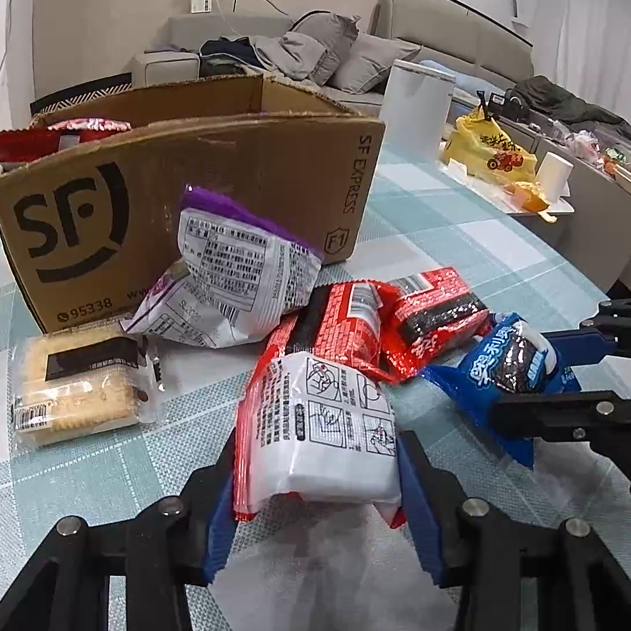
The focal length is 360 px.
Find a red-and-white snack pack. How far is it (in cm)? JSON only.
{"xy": [328, 423], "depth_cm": 10.3}
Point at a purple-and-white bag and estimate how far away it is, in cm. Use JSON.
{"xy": [241, 272], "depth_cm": 18.8}
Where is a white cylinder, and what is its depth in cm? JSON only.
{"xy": [418, 109], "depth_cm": 79.3}
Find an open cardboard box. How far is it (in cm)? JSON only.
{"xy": [194, 173], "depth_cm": 18.9}
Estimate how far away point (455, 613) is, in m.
0.143
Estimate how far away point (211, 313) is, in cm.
21.7
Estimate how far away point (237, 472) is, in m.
0.096
